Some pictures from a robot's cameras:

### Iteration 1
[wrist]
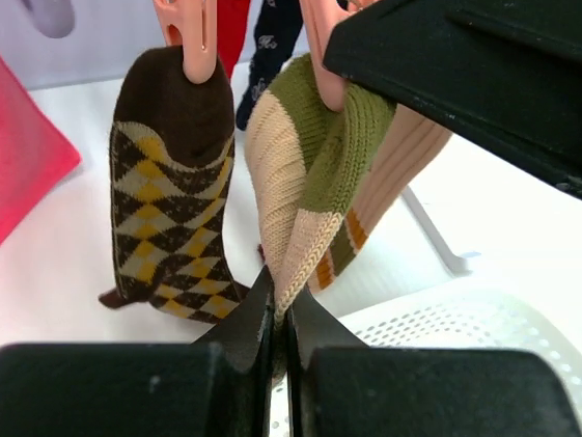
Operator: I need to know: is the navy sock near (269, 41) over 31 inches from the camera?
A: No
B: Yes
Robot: A
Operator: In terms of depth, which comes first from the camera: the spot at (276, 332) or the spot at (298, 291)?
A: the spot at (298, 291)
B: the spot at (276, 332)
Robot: B
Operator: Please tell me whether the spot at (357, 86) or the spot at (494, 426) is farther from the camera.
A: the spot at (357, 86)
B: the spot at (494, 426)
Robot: A

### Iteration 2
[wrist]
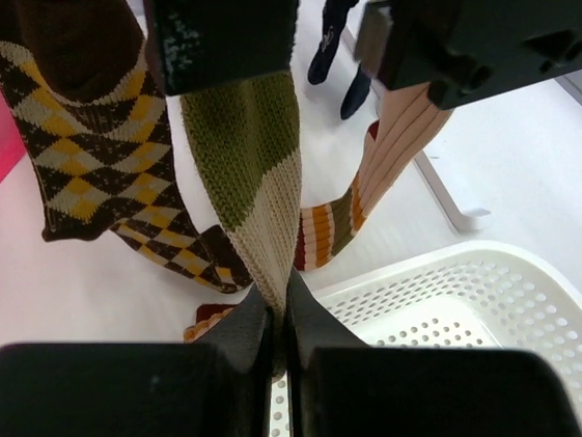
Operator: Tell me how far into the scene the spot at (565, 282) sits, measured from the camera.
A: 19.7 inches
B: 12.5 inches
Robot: B
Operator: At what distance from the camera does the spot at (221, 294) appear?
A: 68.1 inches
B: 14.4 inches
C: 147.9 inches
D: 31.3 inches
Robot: B
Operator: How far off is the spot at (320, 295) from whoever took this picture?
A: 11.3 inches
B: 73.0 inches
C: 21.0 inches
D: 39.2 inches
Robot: A

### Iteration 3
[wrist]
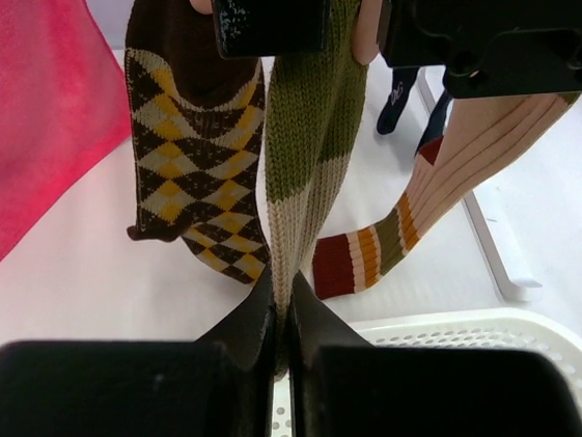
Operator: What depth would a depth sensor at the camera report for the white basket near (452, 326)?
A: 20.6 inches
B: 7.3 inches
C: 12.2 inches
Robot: C
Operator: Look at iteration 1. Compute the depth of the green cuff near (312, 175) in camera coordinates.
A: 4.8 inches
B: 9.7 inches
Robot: A

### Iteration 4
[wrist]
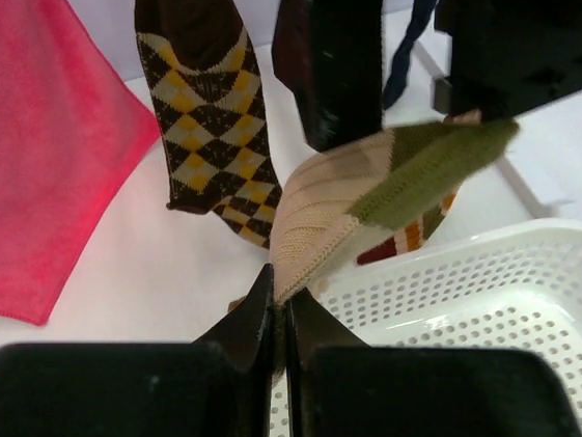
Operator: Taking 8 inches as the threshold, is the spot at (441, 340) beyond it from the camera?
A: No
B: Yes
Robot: B
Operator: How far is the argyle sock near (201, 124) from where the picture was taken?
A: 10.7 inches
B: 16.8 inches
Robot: A
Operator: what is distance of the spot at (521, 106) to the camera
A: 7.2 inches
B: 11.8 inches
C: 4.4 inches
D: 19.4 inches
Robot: C
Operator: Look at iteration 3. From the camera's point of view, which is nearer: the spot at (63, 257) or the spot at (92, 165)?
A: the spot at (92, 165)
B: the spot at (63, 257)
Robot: B
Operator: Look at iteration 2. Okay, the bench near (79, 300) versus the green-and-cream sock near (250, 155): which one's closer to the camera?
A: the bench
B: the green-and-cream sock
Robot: B
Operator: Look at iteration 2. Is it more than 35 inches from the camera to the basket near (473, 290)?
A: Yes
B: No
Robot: B
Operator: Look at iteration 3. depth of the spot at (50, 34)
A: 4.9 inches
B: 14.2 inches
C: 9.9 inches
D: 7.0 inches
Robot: B
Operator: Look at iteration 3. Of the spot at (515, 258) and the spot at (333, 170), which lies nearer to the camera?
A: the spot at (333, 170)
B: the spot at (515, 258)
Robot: A
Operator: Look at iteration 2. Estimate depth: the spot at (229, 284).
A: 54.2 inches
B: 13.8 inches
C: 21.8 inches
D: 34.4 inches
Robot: B
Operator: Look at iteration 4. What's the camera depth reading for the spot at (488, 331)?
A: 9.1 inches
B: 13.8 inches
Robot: B
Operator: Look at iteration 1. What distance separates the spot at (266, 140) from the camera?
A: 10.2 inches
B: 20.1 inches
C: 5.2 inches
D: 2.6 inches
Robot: C
